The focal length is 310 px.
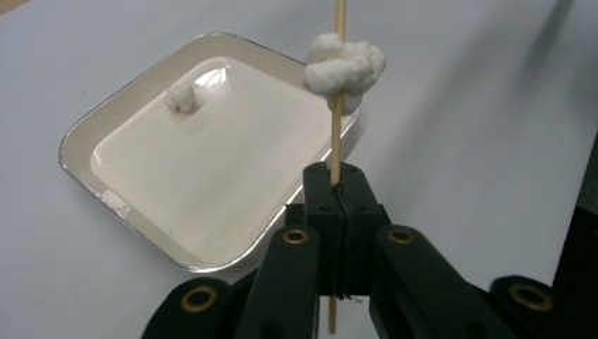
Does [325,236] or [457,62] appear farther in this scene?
[457,62]

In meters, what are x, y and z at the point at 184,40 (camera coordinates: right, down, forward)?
(-0.103, -0.116, 0.272)

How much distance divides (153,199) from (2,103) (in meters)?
0.170

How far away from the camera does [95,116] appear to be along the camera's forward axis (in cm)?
20.4

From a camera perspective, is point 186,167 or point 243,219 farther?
point 186,167

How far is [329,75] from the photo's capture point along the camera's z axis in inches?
3.44

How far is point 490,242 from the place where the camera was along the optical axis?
16.1 cm

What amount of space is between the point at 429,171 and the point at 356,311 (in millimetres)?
94

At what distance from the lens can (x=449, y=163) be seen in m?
0.189

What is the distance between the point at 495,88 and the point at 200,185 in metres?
0.216

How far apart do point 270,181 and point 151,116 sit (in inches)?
4.14

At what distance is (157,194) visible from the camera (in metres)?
0.186

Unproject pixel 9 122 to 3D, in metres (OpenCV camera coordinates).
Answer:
(-0.218, -0.036, 0.228)

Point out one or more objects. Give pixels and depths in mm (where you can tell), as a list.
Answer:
- tray (76, 133): 196 mm
- thin wooden skewer (337, 127)

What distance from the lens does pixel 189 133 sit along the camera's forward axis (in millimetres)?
210

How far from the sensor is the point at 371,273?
0.076m

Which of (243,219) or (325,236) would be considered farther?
(243,219)

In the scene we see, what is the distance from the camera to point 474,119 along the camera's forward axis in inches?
8.11
